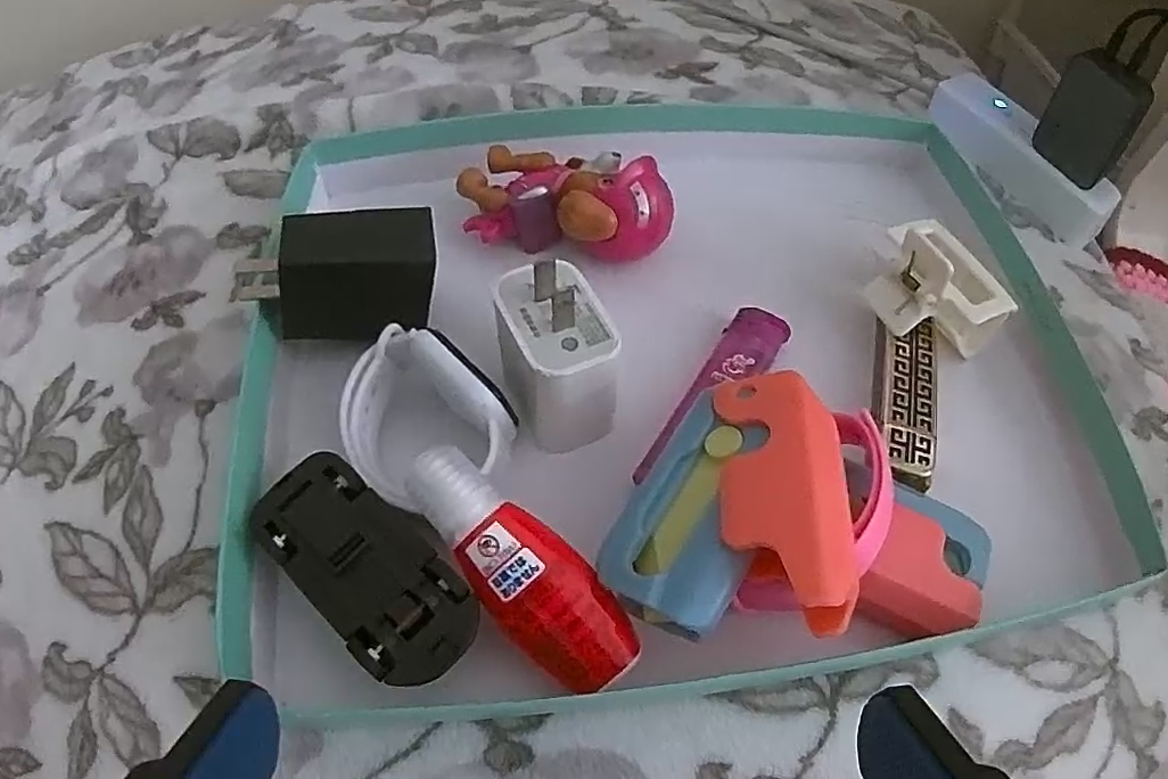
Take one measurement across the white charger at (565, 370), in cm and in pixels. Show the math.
Actual span ≈ 5.7 cm
Opposite edges: (538, 262), (584, 446)
Span in pixels = sqrt((584 - 538)^2 + (446 - 262)^2) = 190 px
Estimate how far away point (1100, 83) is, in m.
0.213
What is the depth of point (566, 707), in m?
0.169
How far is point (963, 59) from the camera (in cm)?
36.6
